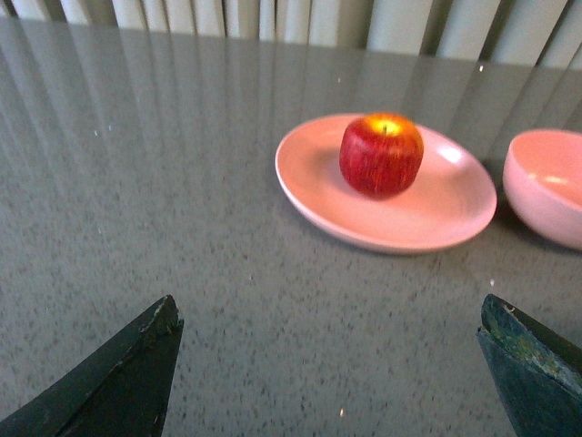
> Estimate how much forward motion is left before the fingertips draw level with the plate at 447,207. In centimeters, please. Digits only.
20.7
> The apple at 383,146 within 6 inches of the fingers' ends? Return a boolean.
False
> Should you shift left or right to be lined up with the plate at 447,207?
right
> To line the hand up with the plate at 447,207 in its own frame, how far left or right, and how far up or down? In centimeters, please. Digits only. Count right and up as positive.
(13.0, -7.8)
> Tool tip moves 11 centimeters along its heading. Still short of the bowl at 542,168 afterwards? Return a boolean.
True
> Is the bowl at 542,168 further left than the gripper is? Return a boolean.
False
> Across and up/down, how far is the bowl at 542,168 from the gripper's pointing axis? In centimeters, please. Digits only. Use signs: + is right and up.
(23.8, -6.0)
